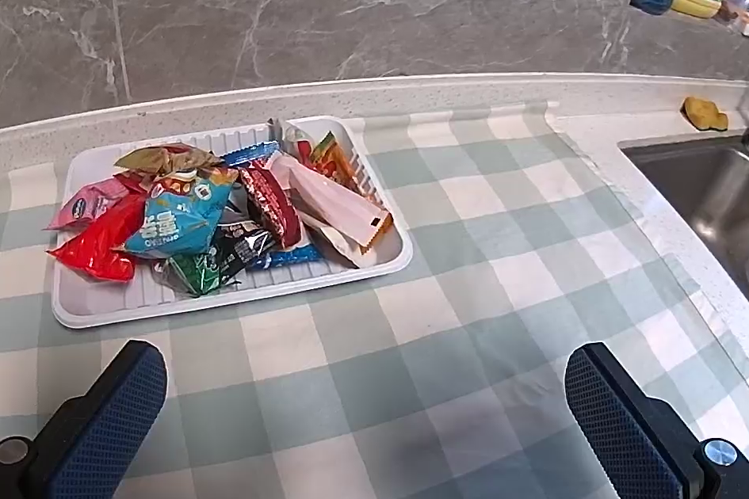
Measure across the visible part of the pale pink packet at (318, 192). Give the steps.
Real size: about 10.6 cm
Endpoints: (268, 160), (380, 232)
Apparent size = sqrt((380 - 268)^2 + (232 - 160)^2) = 133 px
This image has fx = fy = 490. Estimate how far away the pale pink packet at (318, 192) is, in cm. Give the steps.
Distance from the camera = focal length * real size / apparent size = 490 * 10.6 / 133 = 39.1 cm
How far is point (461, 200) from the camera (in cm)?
46.8
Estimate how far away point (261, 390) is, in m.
0.31
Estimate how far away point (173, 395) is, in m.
0.29
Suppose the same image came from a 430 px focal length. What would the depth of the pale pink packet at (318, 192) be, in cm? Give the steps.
Distance from the camera = focal length * real size / apparent size = 430 * 10.6 / 133 = 34.3 cm
